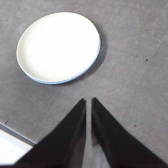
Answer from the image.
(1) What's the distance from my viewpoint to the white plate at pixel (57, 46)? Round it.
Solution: 55 cm.
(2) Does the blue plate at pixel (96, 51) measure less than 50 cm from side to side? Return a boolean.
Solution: True
